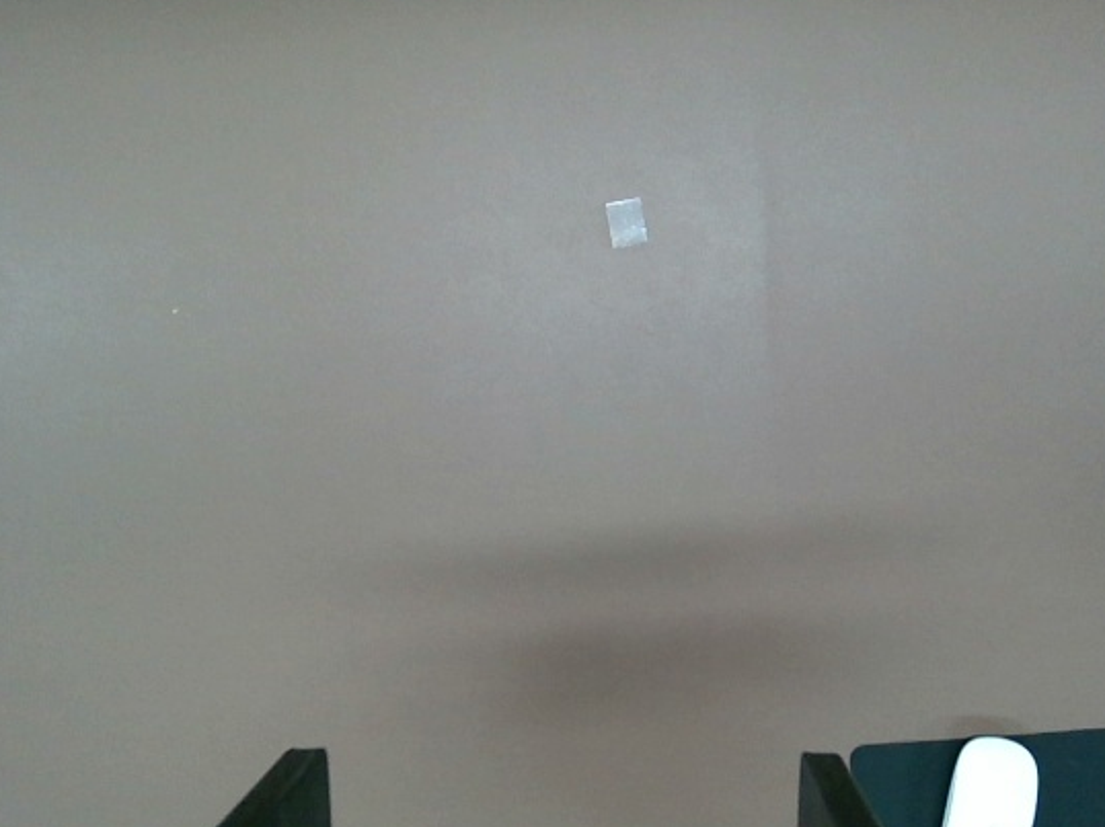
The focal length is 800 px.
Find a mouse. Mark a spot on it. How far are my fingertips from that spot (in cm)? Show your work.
Where the fingertips would meet: at (566, 771), depth: about 16.4 cm
Mouse: at (995, 774), depth: about 54.9 cm
Forward = object depth - fingertip depth = 54.9 - 16.4 = 38.5 cm
Right of the fingertips: about 27.4 cm
Down from the fingertips: about 14.9 cm
Total distance = sqrt(forward^2 + right^2 + down^2) = sqrt(38.5^2 + 27.4^2 + 14.9^2) = 49.5 cm
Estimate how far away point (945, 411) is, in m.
0.536
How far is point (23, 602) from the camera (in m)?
0.594
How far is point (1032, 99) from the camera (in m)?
0.506
